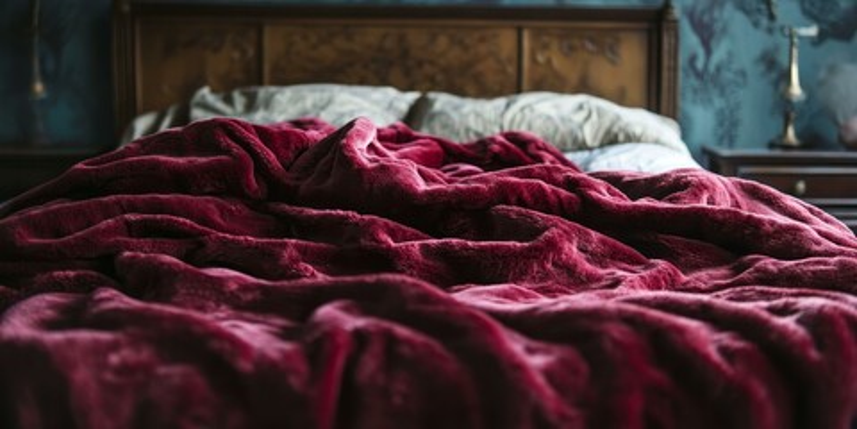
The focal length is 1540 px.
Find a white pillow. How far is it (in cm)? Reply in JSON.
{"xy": [547, 120], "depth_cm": 389.8}
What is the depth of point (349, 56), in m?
4.29
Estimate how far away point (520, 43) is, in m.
4.31
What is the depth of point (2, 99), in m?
4.38
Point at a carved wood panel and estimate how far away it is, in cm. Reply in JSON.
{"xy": [395, 58], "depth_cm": 430.0}
